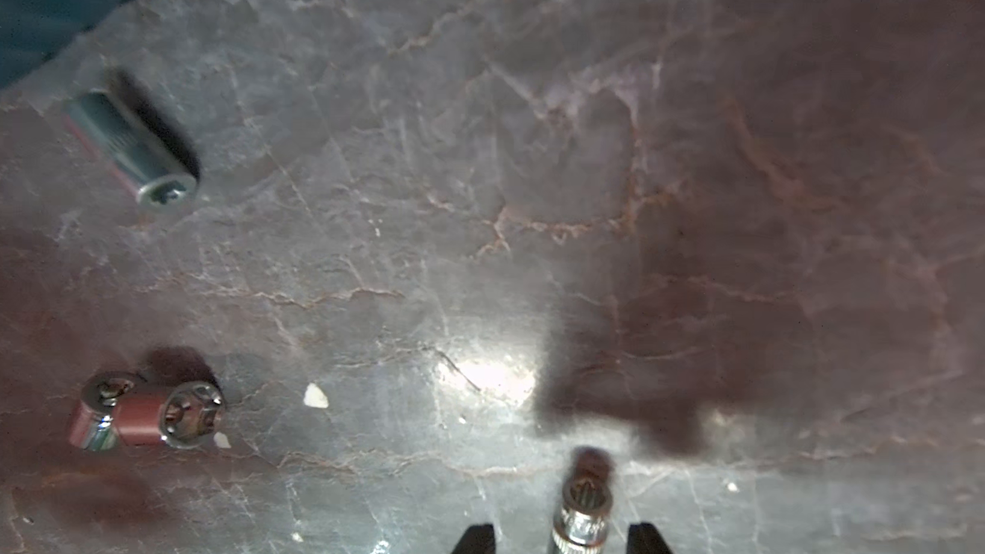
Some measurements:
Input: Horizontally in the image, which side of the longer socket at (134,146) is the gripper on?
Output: right
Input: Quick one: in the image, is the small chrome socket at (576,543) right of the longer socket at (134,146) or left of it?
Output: right
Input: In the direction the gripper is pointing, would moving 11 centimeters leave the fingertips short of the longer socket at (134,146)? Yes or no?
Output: no
